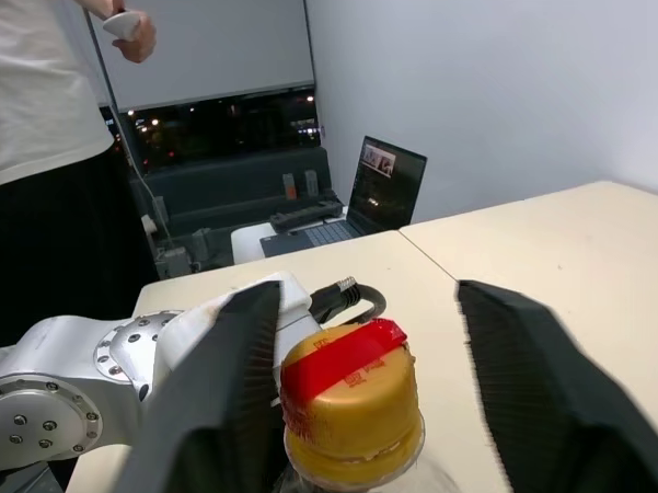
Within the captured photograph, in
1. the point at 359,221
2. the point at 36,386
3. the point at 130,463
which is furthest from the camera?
the point at 359,221

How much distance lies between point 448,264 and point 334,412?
1.762 ft

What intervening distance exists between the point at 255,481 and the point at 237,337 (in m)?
0.024

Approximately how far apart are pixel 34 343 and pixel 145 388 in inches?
2.69

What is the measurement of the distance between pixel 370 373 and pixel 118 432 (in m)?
0.201

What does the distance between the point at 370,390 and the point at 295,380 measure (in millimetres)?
16

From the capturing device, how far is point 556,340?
73mm

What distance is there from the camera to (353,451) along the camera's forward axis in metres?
0.082

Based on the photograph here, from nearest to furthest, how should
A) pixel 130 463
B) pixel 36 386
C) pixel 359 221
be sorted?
pixel 130 463 → pixel 36 386 → pixel 359 221

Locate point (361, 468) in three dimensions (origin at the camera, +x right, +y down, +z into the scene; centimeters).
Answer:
(0.6, 4.3, 8.3)

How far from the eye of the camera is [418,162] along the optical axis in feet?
3.059

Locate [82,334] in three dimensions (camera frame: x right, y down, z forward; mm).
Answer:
(-136, 49, 235)

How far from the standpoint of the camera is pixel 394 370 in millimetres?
86

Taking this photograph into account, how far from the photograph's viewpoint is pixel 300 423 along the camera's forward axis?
0.084 m

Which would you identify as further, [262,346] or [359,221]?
[359,221]

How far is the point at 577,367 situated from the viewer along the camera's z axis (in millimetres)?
69

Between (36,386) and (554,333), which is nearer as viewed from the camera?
(554,333)

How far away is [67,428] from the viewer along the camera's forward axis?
8.67 inches

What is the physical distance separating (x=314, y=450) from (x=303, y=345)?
2.2 centimetres

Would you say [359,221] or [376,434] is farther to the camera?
[359,221]

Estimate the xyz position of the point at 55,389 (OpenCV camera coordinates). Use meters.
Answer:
(-0.136, 0.071, 0.211)

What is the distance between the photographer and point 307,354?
0.093 metres

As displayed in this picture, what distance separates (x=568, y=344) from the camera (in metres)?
0.073
